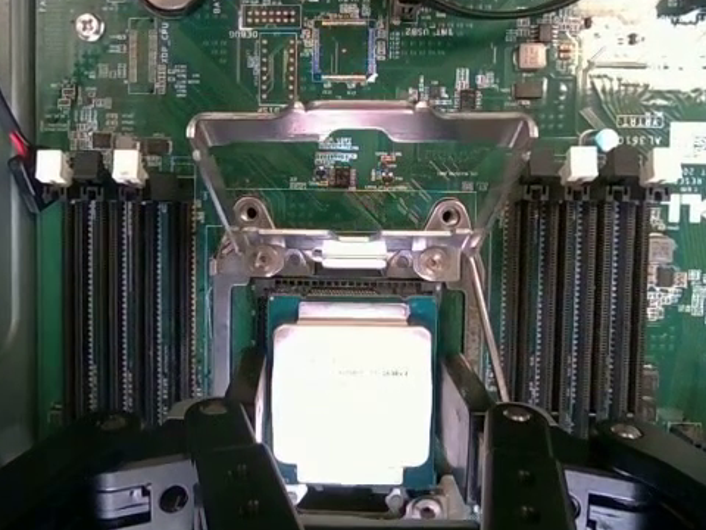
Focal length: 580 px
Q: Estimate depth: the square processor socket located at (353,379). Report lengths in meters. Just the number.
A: 0.139
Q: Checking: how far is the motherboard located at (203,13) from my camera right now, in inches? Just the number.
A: 6.5
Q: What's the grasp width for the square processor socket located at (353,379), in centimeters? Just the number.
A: 3.9
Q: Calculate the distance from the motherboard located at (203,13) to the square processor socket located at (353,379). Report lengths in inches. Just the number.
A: 4.2
